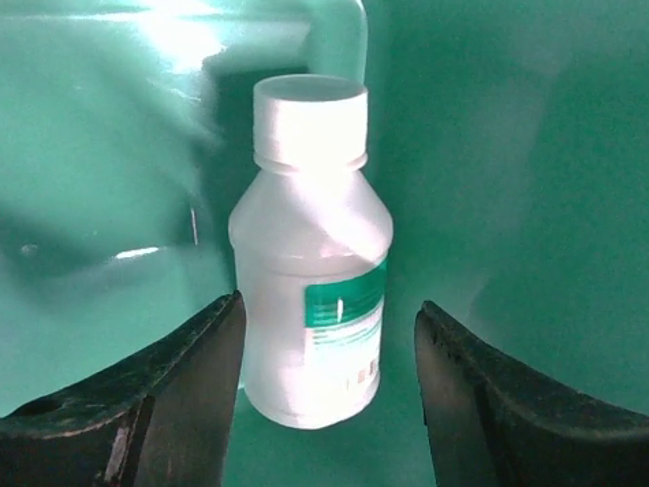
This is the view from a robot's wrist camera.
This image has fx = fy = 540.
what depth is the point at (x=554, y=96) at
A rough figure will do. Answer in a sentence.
That's 11 cm.
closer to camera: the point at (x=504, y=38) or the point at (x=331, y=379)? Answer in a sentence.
The closer one is the point at (x=504, y=38).
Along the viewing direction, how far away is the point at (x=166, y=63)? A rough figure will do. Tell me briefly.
About 14 cm from the camera.
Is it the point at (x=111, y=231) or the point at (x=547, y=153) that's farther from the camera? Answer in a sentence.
The farther one is the point at (x=111, y=231).
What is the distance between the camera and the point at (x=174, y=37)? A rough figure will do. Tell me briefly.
Roughly 14 cm.
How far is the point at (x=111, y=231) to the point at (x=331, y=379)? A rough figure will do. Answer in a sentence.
My estimate is 7 cm.
